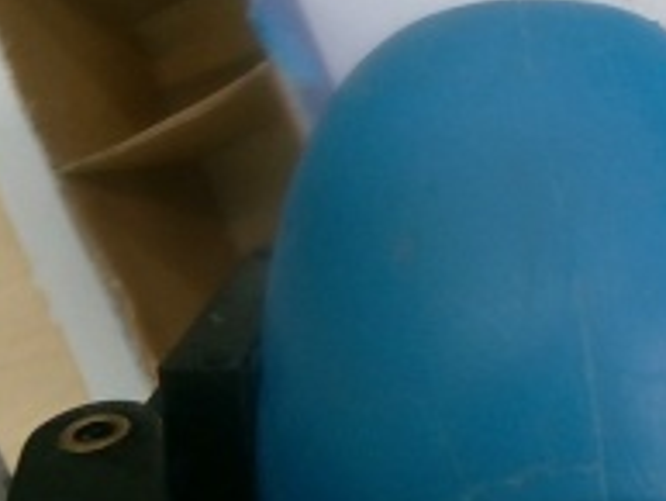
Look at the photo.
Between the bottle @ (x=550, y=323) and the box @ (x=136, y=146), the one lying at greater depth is the box.
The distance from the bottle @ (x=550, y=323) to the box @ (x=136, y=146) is 273 mm.
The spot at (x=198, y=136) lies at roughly 361 mm from the camera.
